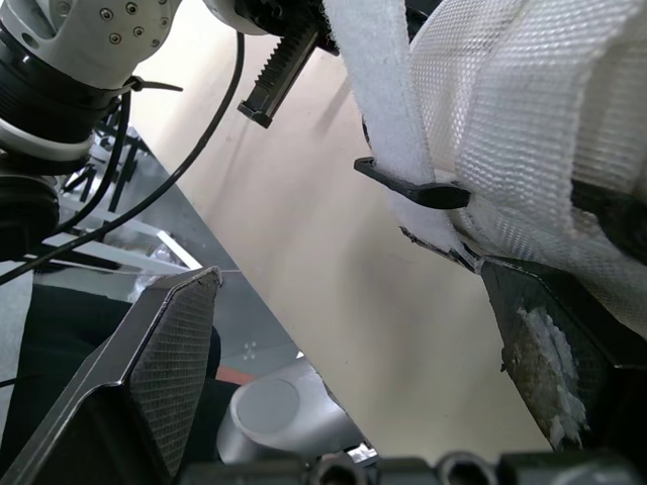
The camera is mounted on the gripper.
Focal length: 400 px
**Not the pixel distance, the real one: how far is the white strap near column 377, row 102 from the point at column 47, row 60?
a: 0.097 m b: 0.162 m c: 0.058 m**
b

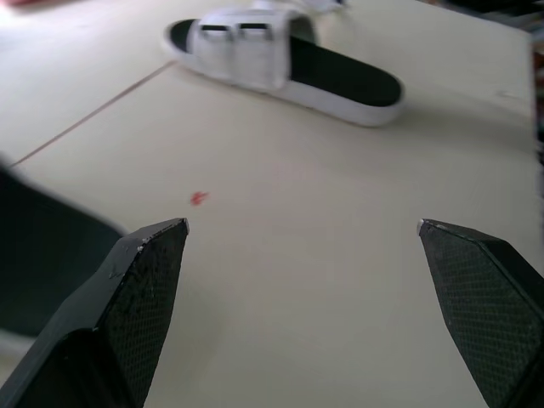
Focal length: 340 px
**Not the pixel distance, the real one: how far is the sandal near column 280, row 55 from the point at column 69, row 136?
a: 0.401 m b: 0.191 m**
b

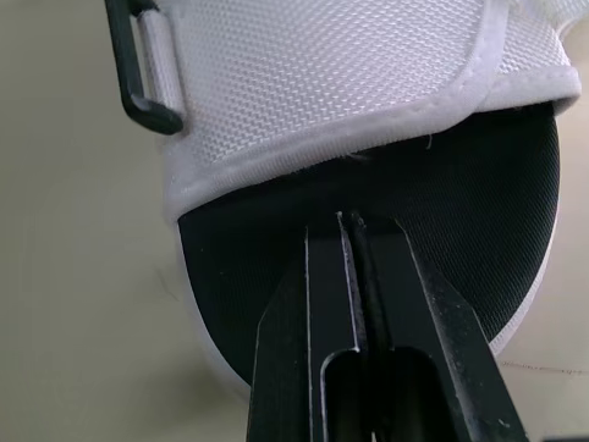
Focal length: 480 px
**Not the pixel distance, the real one: how far is the point at column 249, row 244 from the black insole near column 430, row 194?
a: 0.040 m b: 0.085 m**
a

